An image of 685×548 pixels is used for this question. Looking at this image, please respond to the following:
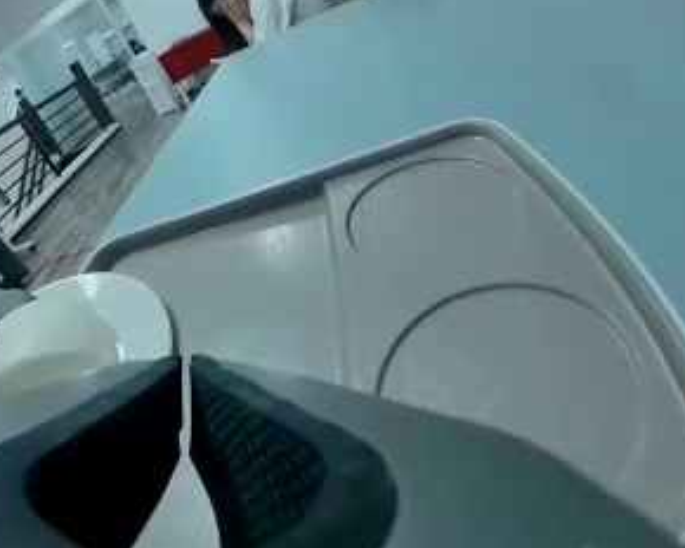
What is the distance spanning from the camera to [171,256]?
254 mm

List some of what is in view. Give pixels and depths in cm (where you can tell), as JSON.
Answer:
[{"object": "plate", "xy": [128, 315]}, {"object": "tray", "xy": [473, 329], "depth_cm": 15.6}]

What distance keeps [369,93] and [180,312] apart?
335 millimetres

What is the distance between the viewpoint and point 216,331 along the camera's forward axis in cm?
19.5

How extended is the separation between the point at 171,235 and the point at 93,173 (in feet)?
13.116

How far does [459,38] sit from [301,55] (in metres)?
0.348

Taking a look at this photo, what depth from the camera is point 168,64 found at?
3.222 metres

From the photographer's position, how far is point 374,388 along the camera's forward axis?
15.1 centimetres

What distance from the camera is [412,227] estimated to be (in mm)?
205

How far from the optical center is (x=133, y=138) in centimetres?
353.1

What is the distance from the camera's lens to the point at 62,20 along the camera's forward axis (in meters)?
2.965

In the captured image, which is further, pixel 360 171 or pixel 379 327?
pixel 360 171

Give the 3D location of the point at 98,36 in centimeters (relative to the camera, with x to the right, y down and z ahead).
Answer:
(-309.1, -319.5, 329.3)

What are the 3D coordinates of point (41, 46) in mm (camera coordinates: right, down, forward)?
(-3989, -3131, 3033)

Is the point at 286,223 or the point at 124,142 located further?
the point at 124,142

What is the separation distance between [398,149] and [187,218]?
0.548ft

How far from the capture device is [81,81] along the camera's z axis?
339.1 cm

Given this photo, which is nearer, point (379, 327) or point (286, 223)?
point (379, 327)
